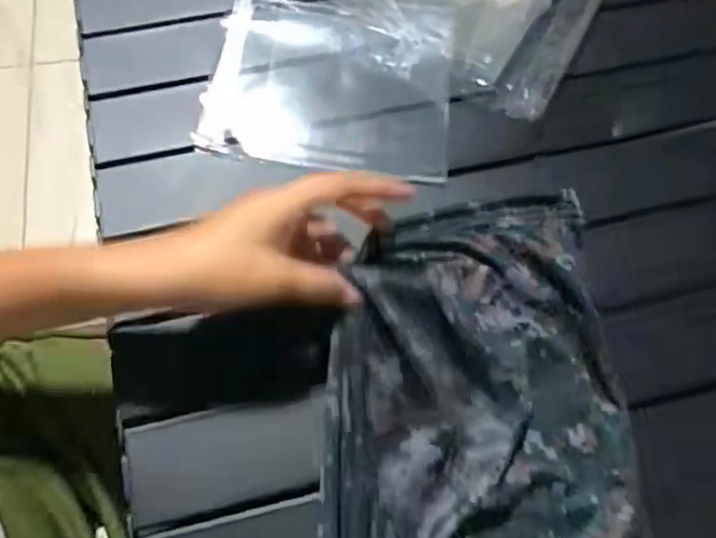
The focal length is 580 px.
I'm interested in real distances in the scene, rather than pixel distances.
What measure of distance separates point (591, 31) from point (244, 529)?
0.43 m

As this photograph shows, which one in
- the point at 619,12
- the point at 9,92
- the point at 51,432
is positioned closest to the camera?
the point at 51,432

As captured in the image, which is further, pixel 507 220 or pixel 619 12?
pixel 619 12

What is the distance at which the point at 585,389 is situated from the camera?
37.2 centimetres

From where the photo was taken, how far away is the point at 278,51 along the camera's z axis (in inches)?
16.91

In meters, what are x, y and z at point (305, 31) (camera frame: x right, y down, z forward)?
(-0.042, -0.186, 0.439)

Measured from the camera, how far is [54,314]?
11.52 inches

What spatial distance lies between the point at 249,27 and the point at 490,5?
0.19m

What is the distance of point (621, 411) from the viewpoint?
1.210ft

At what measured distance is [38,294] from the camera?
282 millimetres

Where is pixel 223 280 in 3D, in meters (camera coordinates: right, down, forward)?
(-0.071, 0.005, 0.297)

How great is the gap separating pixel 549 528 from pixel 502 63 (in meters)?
0.31

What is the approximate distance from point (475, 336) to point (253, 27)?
0.912 ft

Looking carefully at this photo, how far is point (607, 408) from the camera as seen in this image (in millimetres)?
370

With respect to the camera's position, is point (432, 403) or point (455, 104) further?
point (455, 104)

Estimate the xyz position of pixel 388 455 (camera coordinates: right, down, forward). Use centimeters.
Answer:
(1.5, 10.1, 33.4)

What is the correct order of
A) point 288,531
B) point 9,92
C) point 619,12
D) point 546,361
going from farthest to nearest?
point 9,92, point 619,12, point 546,361, point 288,531

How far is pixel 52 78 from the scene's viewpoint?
88.7 centimetres

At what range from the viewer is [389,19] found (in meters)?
0.45

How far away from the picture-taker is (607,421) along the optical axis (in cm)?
36.8

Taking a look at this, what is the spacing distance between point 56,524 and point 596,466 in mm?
336

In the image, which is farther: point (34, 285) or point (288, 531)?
point (288, 531)

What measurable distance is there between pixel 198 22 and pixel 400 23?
0.522ft
